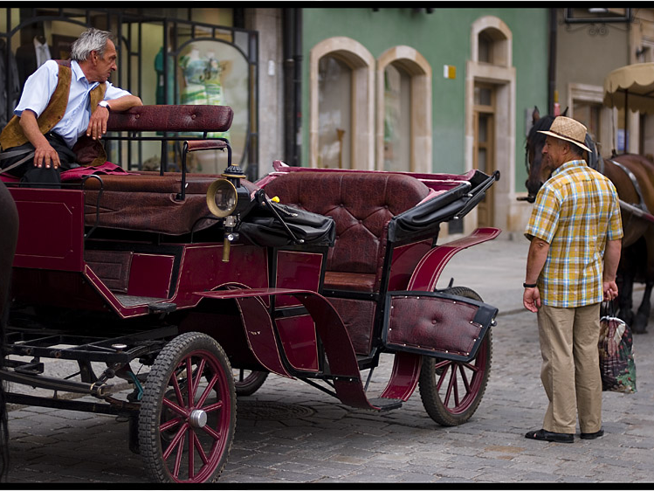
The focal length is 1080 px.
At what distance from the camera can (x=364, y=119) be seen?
56.8 ft

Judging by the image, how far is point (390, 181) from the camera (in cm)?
636

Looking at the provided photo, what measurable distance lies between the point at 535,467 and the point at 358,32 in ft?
40.5

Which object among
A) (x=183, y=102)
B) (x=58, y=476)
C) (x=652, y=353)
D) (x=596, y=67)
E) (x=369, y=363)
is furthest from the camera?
(x=596, y=67)

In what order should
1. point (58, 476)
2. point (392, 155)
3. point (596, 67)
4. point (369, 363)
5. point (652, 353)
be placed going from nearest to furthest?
point (58, 476)
point (369, 363)
point (652, 353)
point (392, 155)
point (596, 67)

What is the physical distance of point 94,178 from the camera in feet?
16.3

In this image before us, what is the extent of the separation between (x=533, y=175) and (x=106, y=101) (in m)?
4.18

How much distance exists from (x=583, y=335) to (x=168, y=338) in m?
2.32

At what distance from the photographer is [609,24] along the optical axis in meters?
23.0

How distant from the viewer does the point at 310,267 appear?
5.71 meters

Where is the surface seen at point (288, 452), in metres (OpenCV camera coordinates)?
(-0.20, 1.06, 5.55)

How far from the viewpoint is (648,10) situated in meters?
25.2

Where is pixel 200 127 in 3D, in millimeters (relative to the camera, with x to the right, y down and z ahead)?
(-611, -571, 5202)

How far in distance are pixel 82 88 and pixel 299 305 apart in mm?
1570

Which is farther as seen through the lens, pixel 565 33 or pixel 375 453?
pixel 565 33

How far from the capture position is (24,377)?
447 cm

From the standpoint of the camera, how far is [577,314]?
597 centimetres

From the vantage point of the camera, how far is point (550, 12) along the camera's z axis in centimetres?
2124

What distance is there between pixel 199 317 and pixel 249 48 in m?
10.2

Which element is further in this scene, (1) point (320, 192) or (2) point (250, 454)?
(1) point (320, 192)

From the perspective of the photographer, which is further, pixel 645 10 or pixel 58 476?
pixel 645 10

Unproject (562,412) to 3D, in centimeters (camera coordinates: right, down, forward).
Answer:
(129, 91, 589)

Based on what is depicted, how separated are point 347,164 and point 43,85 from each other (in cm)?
1259
